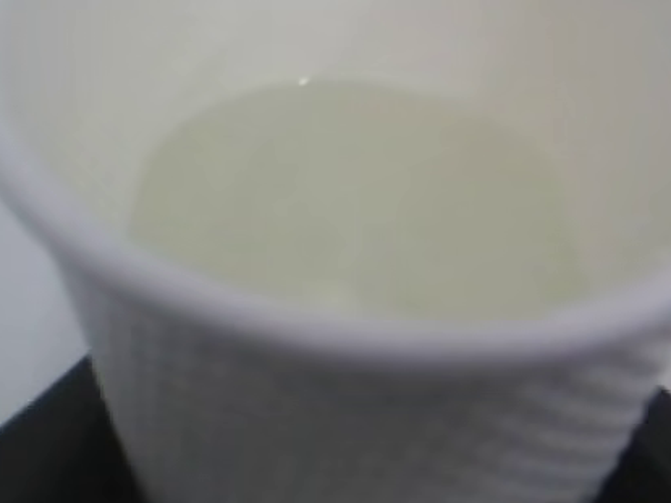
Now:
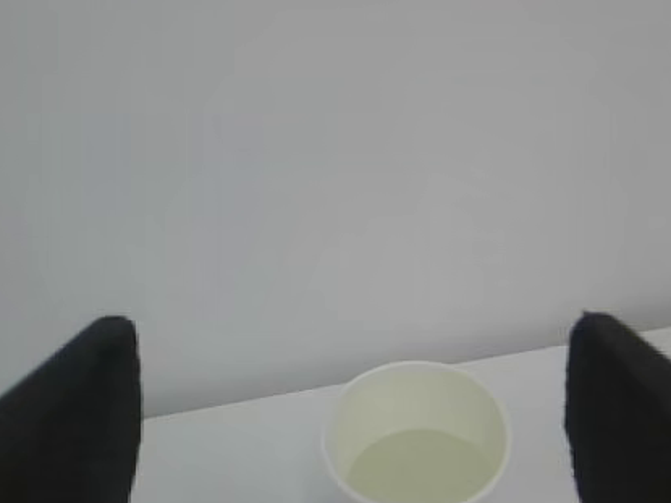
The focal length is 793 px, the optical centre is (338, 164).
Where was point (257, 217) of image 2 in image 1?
out of view
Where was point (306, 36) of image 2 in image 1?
out of view
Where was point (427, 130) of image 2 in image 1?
out of view
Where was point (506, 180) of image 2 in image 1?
out of view
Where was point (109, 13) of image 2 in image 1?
out of view
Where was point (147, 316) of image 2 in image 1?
out of view
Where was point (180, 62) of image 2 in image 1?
out of view
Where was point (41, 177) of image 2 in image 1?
out of view
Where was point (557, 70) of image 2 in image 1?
out of view
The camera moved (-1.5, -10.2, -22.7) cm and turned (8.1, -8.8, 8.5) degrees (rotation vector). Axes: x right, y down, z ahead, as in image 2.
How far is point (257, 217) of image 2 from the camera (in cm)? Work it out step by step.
In image 1: out of view, so can't triangulate
Depth by eye ~ 47.4 cm
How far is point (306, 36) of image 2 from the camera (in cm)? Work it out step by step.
In image 1: out of view, so can't triangulate
Depth by eye ~ 42.6 cm
